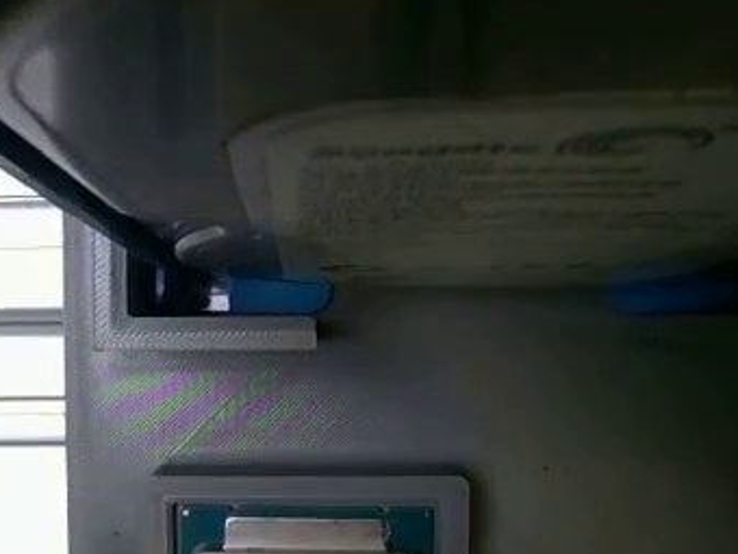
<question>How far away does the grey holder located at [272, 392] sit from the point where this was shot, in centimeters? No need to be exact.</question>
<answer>Roughly 16 centimeters.</answer>
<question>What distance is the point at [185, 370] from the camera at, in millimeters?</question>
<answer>Somewhere near 155 millimeters.</answer>
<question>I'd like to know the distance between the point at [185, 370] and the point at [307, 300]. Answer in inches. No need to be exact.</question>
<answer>Close to 1 inch.</answer>
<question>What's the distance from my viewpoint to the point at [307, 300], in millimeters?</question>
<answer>Approximately 151 millimeters.</answer>
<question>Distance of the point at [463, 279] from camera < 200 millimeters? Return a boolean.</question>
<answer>true</answer>
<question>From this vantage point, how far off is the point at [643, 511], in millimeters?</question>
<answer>Somewhere near 163 millimeters.</answer>
